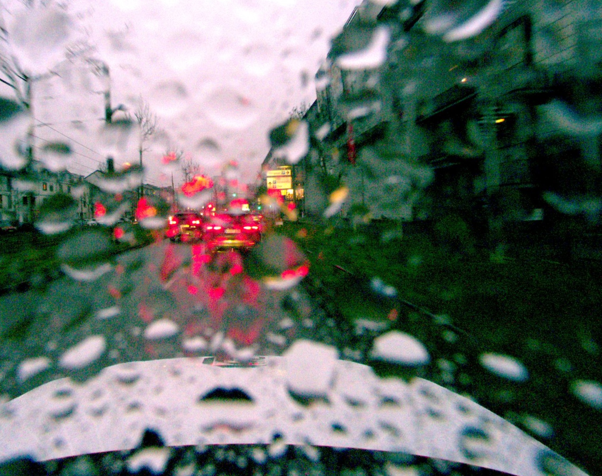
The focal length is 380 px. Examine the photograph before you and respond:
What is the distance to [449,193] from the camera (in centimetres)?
3418

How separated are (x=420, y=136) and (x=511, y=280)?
27912 mm

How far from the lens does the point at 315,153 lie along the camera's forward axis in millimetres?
26551

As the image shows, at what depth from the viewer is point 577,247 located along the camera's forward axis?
12864mm

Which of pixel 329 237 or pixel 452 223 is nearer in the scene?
pixel 329 237

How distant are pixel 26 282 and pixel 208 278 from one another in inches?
202

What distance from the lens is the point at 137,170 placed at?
72.9ft

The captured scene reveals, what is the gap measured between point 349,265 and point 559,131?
20888 mm

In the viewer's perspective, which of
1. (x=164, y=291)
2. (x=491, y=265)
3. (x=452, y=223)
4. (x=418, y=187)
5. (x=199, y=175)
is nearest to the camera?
(x=164, y=291)

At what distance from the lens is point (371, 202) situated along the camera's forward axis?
142 ft

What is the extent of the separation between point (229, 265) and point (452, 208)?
16.8 m

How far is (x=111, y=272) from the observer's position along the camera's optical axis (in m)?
9.47

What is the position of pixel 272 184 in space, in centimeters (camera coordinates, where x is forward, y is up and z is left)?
(3118, 433, 250)

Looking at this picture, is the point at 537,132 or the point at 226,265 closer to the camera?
the point at 226,265

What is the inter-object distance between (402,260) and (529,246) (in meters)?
5.51

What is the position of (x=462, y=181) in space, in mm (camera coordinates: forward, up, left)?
(34296, 4709, -12745)

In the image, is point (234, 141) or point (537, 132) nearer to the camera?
point (537, 132)

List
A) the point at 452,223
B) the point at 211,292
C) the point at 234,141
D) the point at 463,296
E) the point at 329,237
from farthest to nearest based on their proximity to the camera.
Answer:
the point at 234,141 > the point at 452,223 > the point at 329,237 > the point at 211,292 > the point at 463,296

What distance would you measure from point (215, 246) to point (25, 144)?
6.26 metres

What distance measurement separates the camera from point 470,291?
6675 millimetres

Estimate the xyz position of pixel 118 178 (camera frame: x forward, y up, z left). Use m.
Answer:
(15.97, 2.62, 8.25)

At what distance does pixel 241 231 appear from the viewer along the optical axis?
1178 centimetres

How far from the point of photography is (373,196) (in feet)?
139
